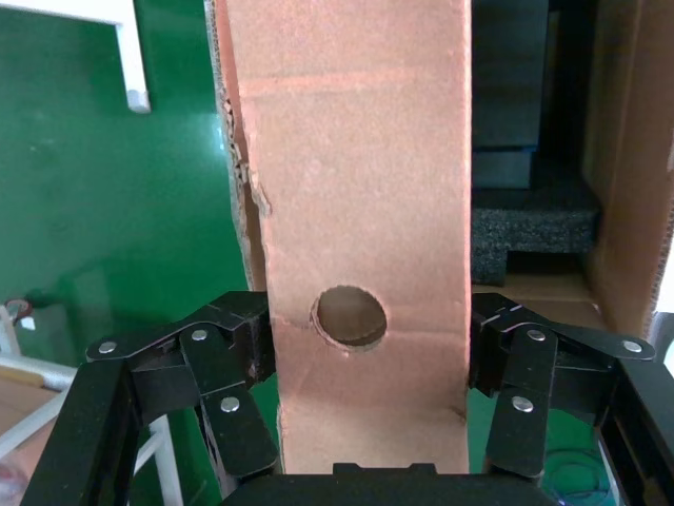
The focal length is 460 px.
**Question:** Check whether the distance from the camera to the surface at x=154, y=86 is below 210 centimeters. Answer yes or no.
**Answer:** Yes.

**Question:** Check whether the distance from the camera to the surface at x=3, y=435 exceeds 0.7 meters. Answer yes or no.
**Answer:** Yes.

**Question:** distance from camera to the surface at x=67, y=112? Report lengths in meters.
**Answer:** 1.439 meters.

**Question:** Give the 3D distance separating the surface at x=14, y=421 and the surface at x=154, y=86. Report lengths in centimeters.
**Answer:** 96.5 centimeters.

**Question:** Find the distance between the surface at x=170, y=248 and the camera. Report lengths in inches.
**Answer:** 60.1 inches.

